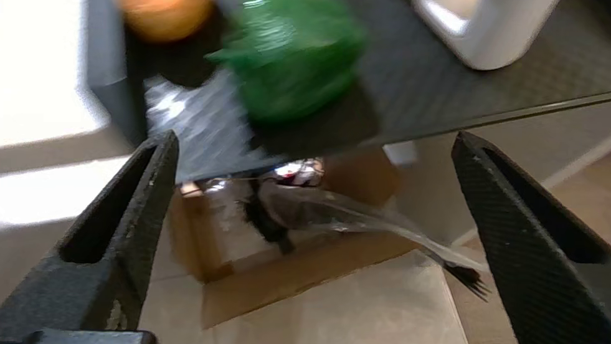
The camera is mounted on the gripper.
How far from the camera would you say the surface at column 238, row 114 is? 261 millimeters from the camera.
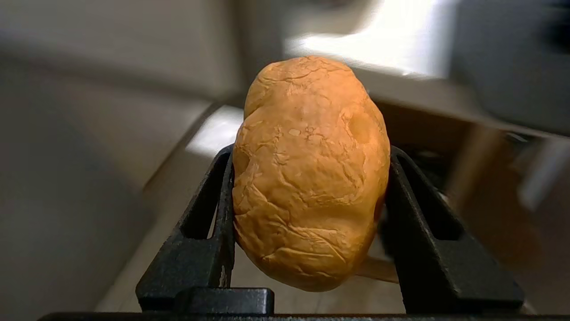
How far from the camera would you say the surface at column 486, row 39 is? 327 millimeters from the camera.
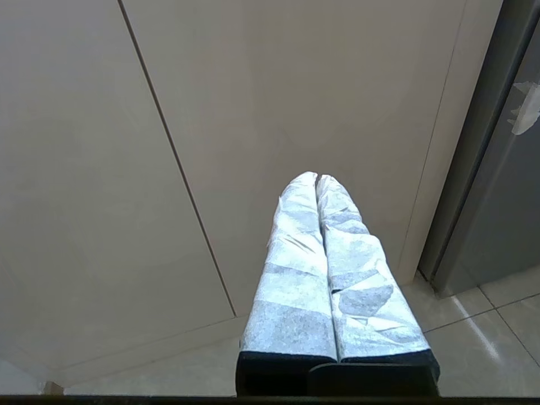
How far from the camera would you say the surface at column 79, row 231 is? 670 millimeters from the camera.
